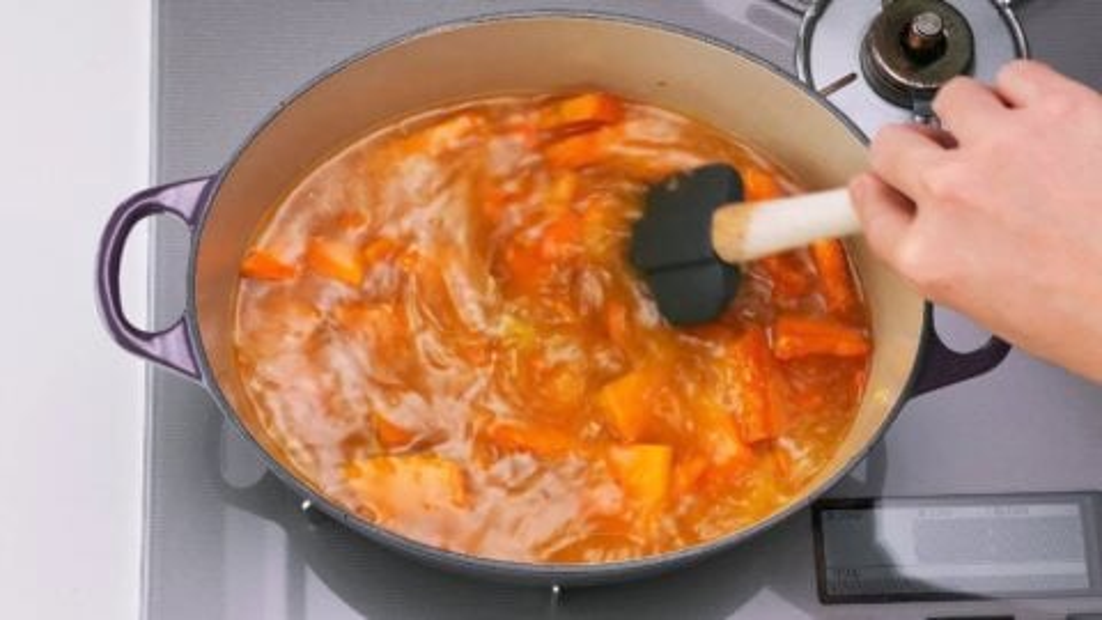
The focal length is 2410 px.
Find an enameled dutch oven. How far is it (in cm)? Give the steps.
Position in the image: (476, 76)
Edges: (118, 207), (1006, 345)
Apparent size = √((1006 − 118)² + (345 − 207)²) = 899 px
True size ≈ 35.2 cm
Depth = focal length × true size ÷ apparent size = 2410 × 35.2 ÷ 899 = 94.4 cm
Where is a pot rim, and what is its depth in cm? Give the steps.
Position in the image: (494, 561)
Edges: (219, 175), (811, 499)
Apparent size = √((811 − 219)² + (499 − 175)²) = 675 px
True size ≈ 23.8 cm
Depth = focal length × true size ÷ apparent size = 2410 × 23.8 ÷ 675 = 85.0 cm
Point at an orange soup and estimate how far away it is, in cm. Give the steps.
Position in the image: (536, 341)
Edges: (242, 281), (857, 400)
Apparent size = √((857 − 242)² + (400 − 281)²) = 626 px
True size ≈ 24.3 cm
Depth = focal length × true size ÷ apparent size = 2410 × 24.3 ÷ 626 = 93.6 cm
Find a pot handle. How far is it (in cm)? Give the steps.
Position in the image: (111, 265)
Edges: (148, 359), (150, 189)
Apparent size = √((150 − 148)² + (359 − 189)²) = 170 px
True size ≈ 6.1 cm
Depth = focal length × true size ÷ apparent size = 2410 × 6.1 ÷ 170 = 86.5 cm
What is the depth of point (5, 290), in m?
0.950
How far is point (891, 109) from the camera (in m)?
1.002
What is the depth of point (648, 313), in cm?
95.1
